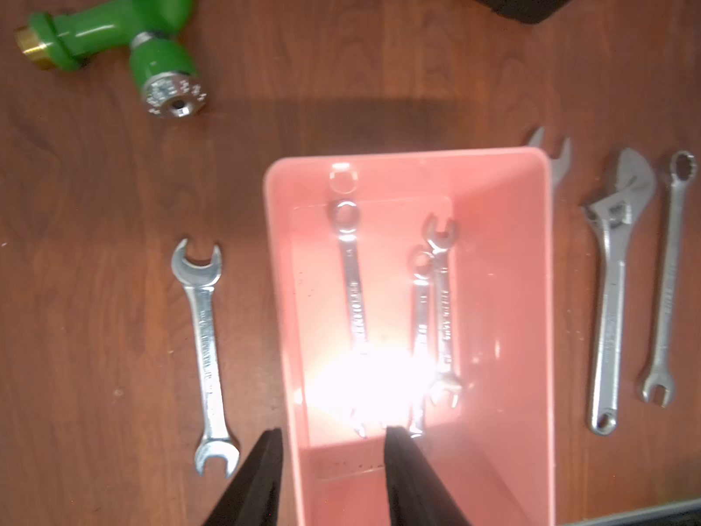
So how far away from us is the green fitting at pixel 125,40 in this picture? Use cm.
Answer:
17.9
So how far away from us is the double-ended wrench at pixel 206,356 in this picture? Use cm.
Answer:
21.8
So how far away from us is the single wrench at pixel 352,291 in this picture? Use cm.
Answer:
23.6
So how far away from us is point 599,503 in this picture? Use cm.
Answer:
31.0
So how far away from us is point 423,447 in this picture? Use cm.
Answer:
25.7
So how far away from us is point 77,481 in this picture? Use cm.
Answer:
20.8
